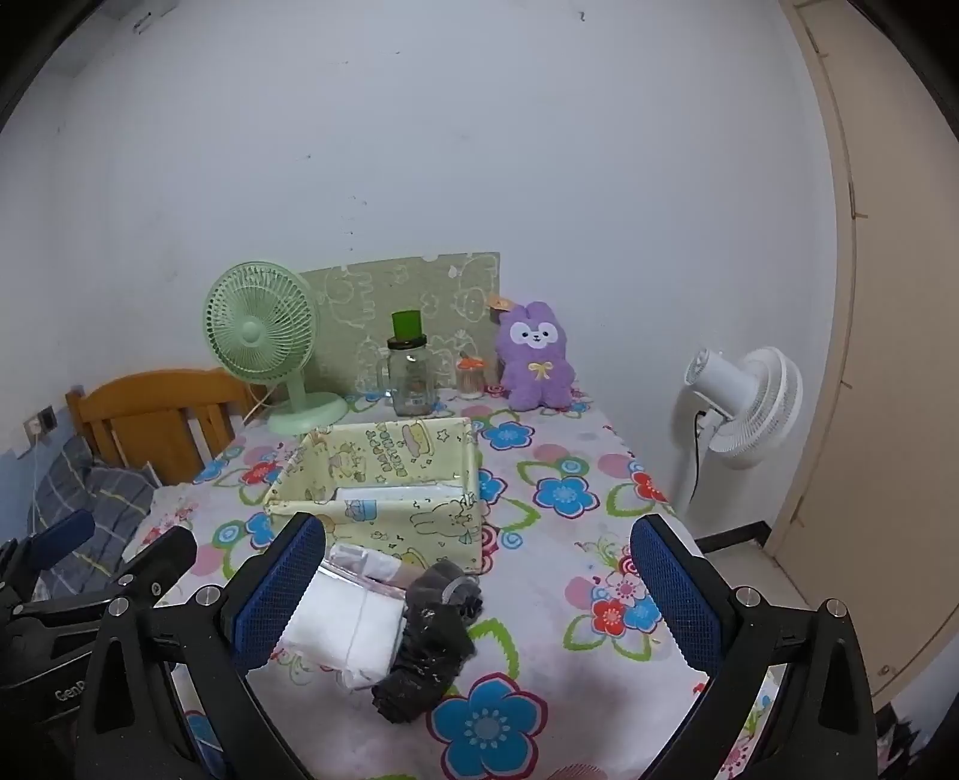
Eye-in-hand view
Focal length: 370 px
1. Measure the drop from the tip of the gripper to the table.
8 inches.
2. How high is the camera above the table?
11 inches.
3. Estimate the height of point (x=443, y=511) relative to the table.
3 inches.
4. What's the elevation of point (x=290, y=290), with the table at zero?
10 inches.
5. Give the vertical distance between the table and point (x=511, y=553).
0 inches.
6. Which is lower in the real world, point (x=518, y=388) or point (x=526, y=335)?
Point (x=518, y=388).
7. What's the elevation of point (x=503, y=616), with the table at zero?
0 inches.
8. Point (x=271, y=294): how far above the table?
10 inches.
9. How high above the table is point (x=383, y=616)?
2 inches.
